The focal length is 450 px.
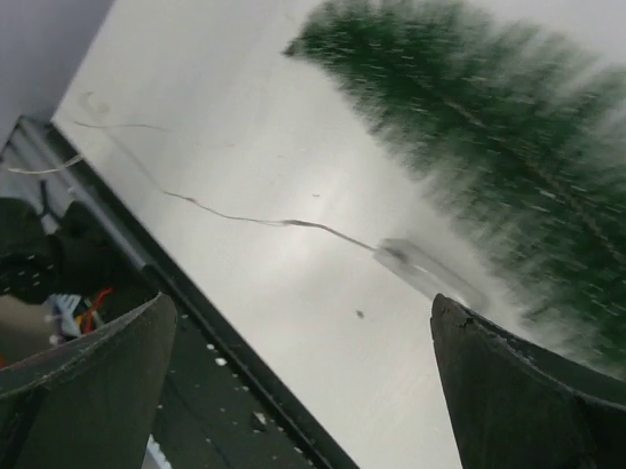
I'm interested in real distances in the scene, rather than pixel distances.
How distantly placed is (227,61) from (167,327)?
38.9 cm

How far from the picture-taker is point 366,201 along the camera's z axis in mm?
365

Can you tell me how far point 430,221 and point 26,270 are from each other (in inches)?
13.97

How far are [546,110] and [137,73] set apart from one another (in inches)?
17.53

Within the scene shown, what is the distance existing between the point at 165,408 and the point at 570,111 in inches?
16.79

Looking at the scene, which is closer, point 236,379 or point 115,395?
point 115,395

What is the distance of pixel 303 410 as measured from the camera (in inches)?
14.42

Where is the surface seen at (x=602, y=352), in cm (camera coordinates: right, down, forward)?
(17.7, 7.2, 26.8)

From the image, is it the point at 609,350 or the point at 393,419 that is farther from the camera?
the point at 393,419

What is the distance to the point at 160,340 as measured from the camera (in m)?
0.133

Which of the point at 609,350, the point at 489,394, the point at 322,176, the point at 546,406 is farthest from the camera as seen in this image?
the point at 322,176

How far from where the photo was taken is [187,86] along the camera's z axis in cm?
48.9

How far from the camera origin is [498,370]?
0.308 feet

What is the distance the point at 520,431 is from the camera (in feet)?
0.276

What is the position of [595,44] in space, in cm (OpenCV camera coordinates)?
(19.0, -12.8, 30.1)

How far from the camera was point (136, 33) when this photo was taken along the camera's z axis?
1.797ft

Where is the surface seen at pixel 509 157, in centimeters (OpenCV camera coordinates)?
(13.9, -5.4, 31.5)

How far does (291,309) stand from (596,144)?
0.842ft

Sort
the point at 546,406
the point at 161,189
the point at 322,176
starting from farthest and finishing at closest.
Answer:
the point at 161,189
the point at 322,176
the point at 546,406

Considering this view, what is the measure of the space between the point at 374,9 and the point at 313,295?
9.91 inches

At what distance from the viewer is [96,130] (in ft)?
1.831

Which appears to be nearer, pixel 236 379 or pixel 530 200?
pixel 530 200

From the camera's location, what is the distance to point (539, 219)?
0.299 metres
